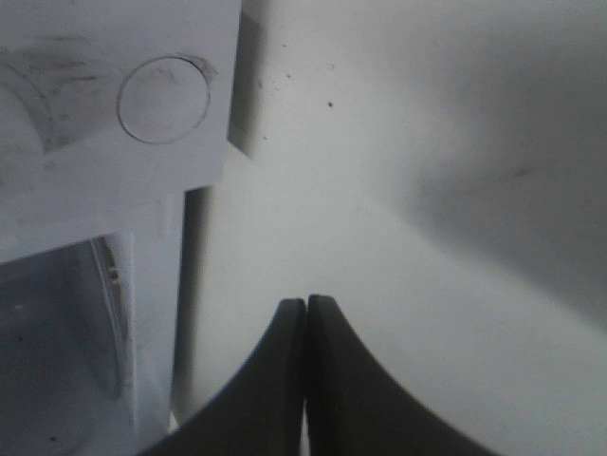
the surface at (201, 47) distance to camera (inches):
6.9
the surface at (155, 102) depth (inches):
7.0
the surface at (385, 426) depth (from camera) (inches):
2.6
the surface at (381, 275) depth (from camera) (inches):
6.9
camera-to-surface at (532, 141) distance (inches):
4.6
